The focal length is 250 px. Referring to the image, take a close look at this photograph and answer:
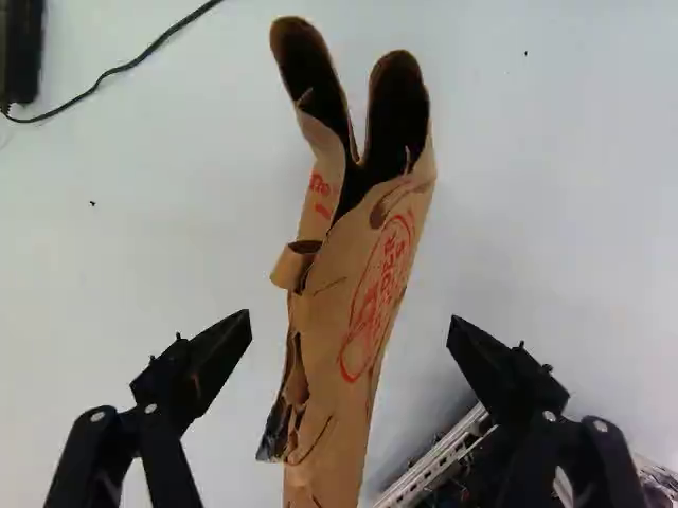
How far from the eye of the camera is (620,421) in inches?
20.71

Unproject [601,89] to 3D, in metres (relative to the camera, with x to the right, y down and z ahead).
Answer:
(0.370, -0.253, 0.354)

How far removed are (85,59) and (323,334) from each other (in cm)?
58.9

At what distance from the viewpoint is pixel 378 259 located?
0.778 feet

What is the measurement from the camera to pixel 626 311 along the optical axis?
45.3 centimetres

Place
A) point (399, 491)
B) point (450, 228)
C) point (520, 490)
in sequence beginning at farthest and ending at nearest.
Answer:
point (399, 491) → point (450, 228) → point (520, 490)

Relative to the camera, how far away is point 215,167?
42.6 cm

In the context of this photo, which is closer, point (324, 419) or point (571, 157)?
point (324, 419)

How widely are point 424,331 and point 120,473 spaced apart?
0.469 metres

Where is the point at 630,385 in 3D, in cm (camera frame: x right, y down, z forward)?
(58.7, 25.5, 49.9)

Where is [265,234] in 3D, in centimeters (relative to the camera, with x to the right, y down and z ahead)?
(-14.8, -5.2, 45.8)

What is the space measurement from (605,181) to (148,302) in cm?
85.0

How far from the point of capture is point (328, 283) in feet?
0.464

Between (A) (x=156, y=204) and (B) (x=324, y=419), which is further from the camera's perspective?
(A) (x=156, y=204)

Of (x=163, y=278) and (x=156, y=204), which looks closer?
(x=156, y=204)

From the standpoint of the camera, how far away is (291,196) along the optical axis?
1.425ft

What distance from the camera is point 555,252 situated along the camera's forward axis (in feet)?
1.411

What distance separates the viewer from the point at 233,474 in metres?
0.670

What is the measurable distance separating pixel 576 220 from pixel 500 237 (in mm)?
122

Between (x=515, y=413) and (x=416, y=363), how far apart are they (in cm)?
43.8

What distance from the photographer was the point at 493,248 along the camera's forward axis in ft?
1.433

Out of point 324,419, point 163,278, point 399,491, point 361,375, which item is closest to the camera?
point 324,419

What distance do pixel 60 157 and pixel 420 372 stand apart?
0.782 meters
